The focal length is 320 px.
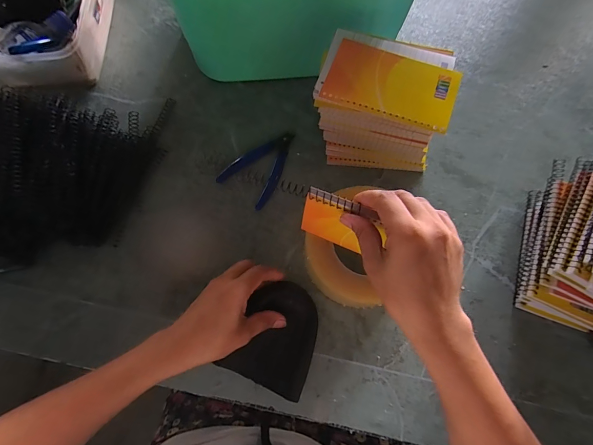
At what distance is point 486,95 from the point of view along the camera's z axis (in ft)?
1.566

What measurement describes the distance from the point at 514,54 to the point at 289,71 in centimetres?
36.9

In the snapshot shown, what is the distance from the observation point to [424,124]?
0.315 m

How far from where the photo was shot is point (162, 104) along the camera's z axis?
1.496ft

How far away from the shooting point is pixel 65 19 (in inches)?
17.93

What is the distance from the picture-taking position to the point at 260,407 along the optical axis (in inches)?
13.35

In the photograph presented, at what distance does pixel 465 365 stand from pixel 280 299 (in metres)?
0.193

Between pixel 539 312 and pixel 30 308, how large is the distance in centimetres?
57.9

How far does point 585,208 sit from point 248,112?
0.412m

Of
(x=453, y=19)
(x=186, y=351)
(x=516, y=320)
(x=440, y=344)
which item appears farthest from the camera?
(x=453, y=19)

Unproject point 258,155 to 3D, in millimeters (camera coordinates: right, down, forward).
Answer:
(-51, -91, 431)

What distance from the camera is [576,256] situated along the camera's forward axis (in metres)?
0.297

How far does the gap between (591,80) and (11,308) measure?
860 mm

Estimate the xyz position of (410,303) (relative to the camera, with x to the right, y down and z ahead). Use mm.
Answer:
(79, 56, 222)

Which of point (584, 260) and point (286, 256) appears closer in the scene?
point (584, 260)

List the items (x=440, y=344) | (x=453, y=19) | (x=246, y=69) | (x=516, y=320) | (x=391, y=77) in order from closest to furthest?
(x=440, y=344), (x=391, y=77), (x=516, y=320), (x=246, y=69), (x=453, y=19)

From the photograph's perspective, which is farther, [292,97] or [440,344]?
[292,97]

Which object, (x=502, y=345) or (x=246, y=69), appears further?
(x=246, y=69)

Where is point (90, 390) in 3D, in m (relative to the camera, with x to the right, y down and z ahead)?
(-0.171, 0.140, 0.265)

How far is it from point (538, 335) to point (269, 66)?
18.65 inches

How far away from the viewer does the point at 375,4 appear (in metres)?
0.380

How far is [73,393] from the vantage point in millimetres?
264

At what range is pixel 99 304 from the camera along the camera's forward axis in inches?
14.55
